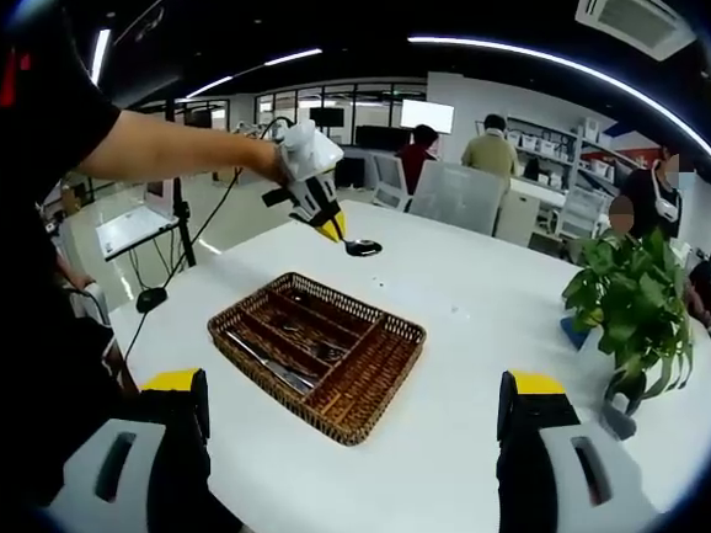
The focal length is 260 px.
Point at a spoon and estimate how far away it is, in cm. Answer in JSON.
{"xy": [363, 248], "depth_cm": 41.3}
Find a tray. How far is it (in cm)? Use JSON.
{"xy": [311, 417], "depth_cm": 31.8}
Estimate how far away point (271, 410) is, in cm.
34.8
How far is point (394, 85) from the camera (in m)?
5.184
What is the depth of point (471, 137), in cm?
438.1
